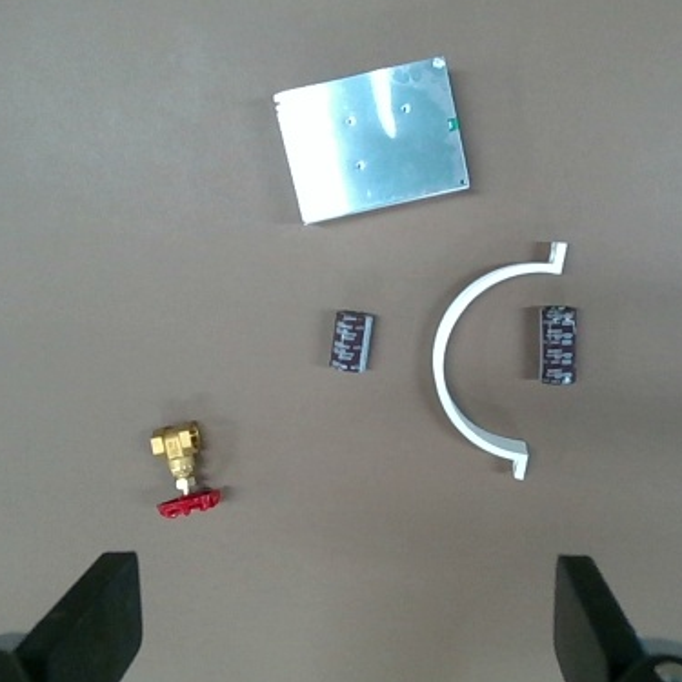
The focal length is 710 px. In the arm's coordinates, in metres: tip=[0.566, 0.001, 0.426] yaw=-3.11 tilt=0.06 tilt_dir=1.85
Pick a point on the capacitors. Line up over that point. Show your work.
Capacitors: at (351, 339)
Spot straight below the gripper: (371, 332)
Error right in the image ≈ -0.016 m
Error up in the image ≈ -0.004 m
Image right, in the arm's axes = (cos(yaw), sin(yaw)) = (cos(-3.11), sin(-3.11)) = (-1.000, -0.032)
Image up, in the arm's axes = (-sin(yaw), cos(yaw)) = (0.032, -1.000)
Move = error right × image right + error up × image up = -0.016 × (-1.000, -0.032) + (-0.004) × (0.032, -1.000) = (0.016, 0.005) m
Target = tip + move = (0.566, 0.001) + (0.016, 0.005) = (0.582, 0.006) m
Length of the move = √(0.016² + 0.005²) = 0.017 m
Lined up before moving (within 0.02 m)? 0.017 < 0.02, so yes
